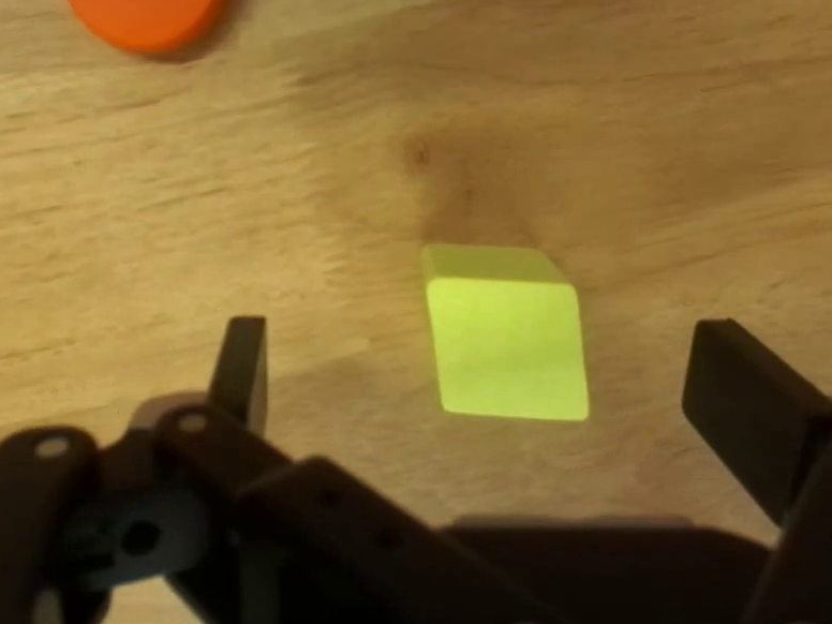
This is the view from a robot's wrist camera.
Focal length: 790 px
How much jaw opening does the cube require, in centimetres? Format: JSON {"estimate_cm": 2.8}
